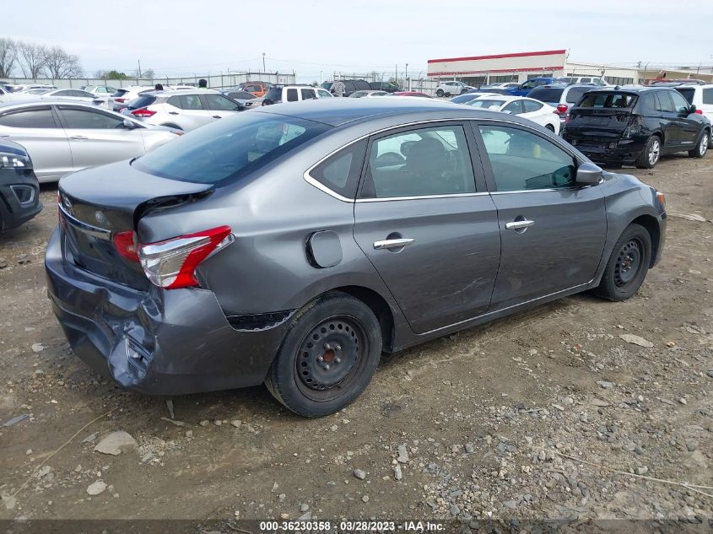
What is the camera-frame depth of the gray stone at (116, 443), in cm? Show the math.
Edge pixels: (95, 451), (133, 437)
Real size across the view ≈ 20.8 cm
Size in the image = √((133 − 95)² + (451 − 437)²) = 40 px
Focal length ≈ 570 px
Depth = focal length × real size / size in the image = 570 × 20.8 / 40 = 296.4 cm
